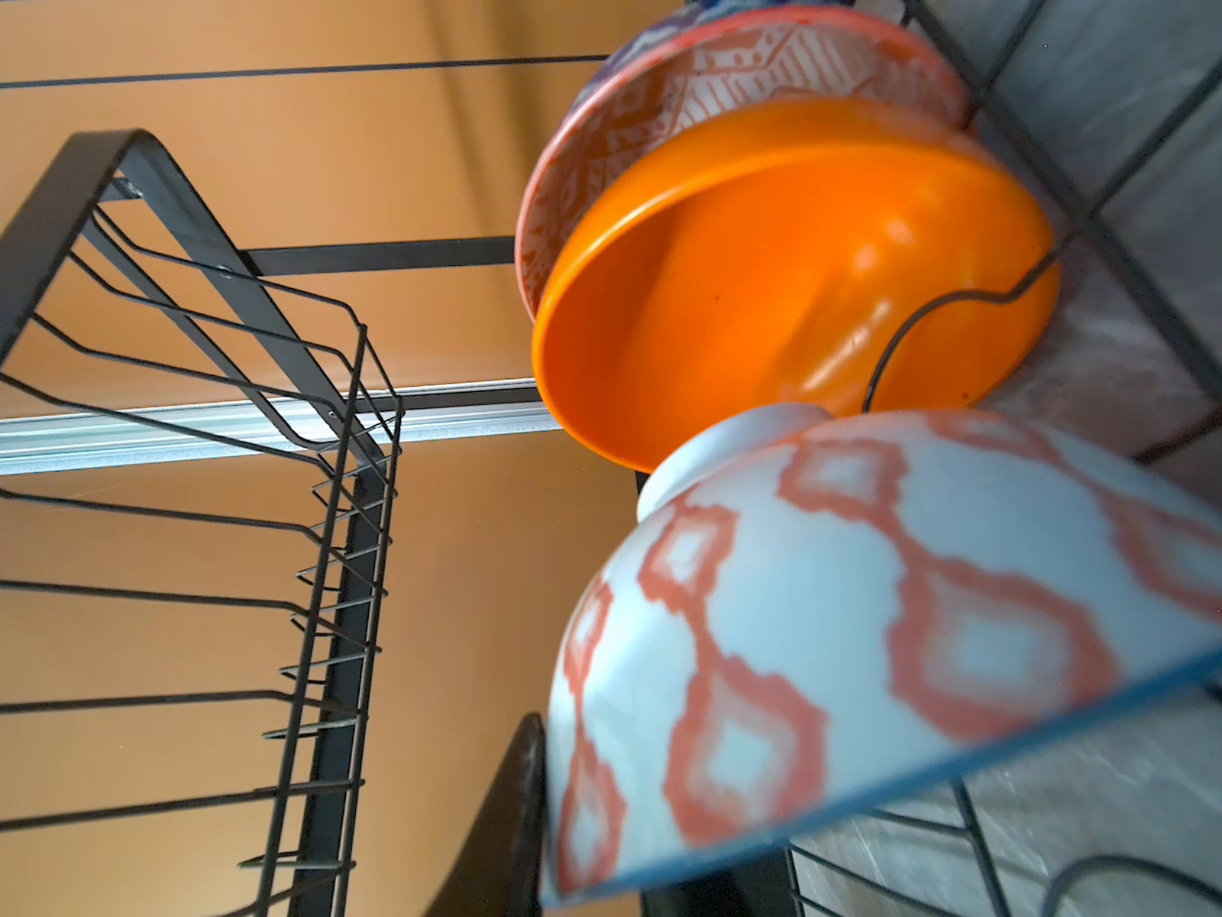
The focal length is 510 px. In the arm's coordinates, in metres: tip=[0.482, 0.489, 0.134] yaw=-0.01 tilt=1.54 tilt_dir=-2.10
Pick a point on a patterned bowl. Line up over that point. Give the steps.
Patterned bowl: at (926, 587)
Where the gripper would land: (1187, 694)
Gap right in the image ≈ -0.032 m
Gap up in the image ≈ 0.043 m
Image right, in the arm's axes = (cos(yaw), sin(yaw)) = (cos(-0.01), sin(-0.01)) = (1.000, -0.010)
Image up, in the arm's axes = (-sin(yaw), cos(yaw)) = (0.010, 1.000)
Move = gap right × image right + gap up × image up = -0.032 × (1.000, -0.010) + 0.043 × (0.010, 1.000) = (-0.032, 0.043) m
Target = tip + move = (0.482, 0.489) + (-0.032, 0.043) = (0.450, 0.532) m
Length of the move = √((-0.032)² + 0.043²) = 0.054 m
Lined up to begin with (within 0.02 m)? 0.054 ≥ 0.02, so no
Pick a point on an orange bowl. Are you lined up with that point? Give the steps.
Orange bowl: at (748, 265)
Where the gripper would land: (1187, 694)
Gap right in the image ≈ -0.099 m
Gap up in the image ≈ -0.050 m (as if seen from straight overhead; perspective puts the point's pixel above the landing spot)
Image right, in the arm's axes = (cos(yaw), sin(yaw)) = (cos(-0.01), sin(-0.01)) = (1.000, -0.010)
Image up, in the arm's axes = (-sin(yaw), cos(yaw)) = (0.010, 1.000)
Move = gap right × image right + gap up × image up = -0.099 × (1.000, -0.010) + (-0.050) × (0.010, 1.000) = (-0.100, -0.049) m
Target = tip + move = (0.482, 0.489) + (-0.100, -0.049) = (0.382, 0.440) m
Length of the move = √((-0.100)² + (-0.049)²) = 0.111 m
Lined up (within 0.02 m)? 0.111 ≥ 0.02, so no
